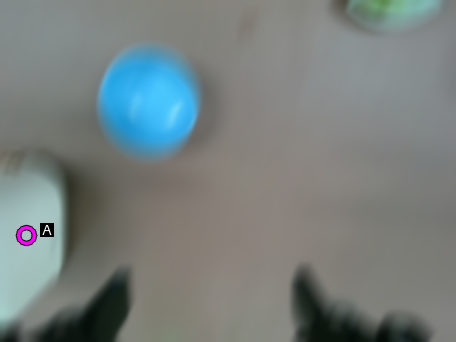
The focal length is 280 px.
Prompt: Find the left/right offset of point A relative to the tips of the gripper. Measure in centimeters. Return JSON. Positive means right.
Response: {"right_cm": -27}

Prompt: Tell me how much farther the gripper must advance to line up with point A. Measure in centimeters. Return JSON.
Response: {"value_cm": 21}

